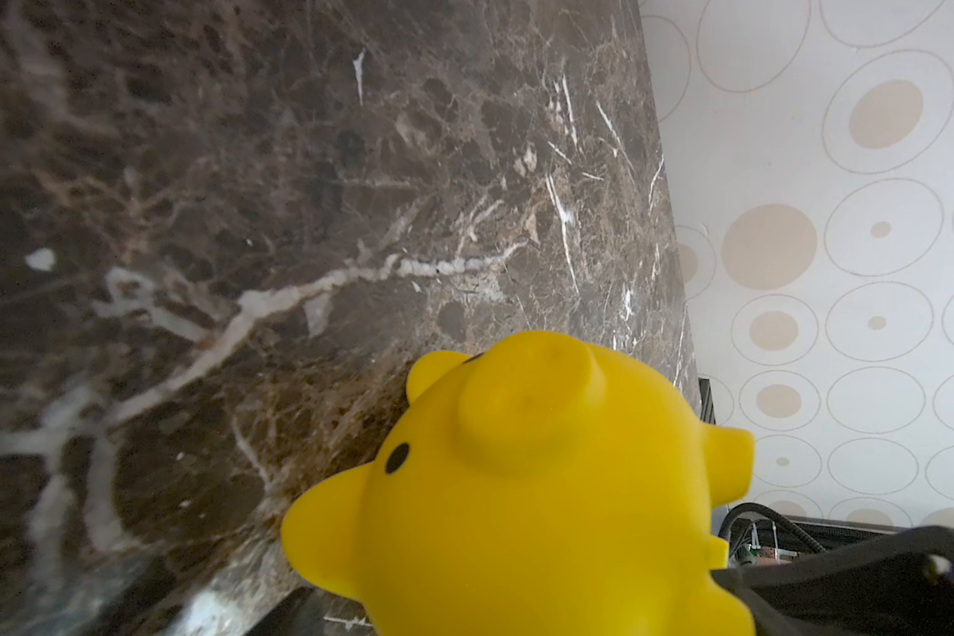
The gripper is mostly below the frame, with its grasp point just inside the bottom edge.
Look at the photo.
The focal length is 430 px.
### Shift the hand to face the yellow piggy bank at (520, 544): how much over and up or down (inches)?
Just 0.0 inches left and 1.0 inches up.

